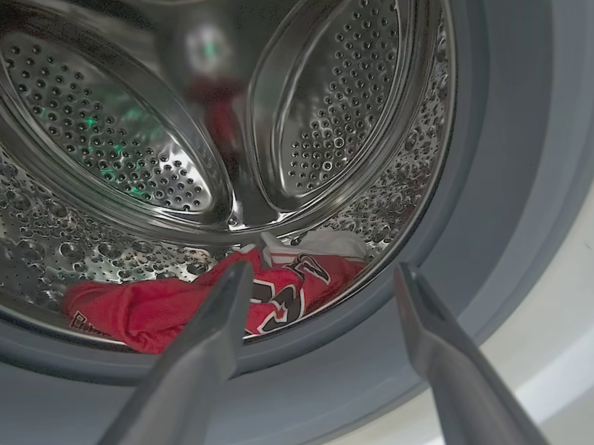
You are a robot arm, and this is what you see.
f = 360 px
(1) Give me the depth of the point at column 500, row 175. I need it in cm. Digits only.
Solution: 12.1
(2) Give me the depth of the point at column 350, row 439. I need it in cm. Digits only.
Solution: 21.1
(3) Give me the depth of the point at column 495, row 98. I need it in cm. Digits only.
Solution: 11.2
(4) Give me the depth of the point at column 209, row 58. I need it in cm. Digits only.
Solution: 35.4
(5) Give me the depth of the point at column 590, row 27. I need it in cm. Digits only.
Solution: 8.1
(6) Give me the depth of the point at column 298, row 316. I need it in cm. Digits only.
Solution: 23.7
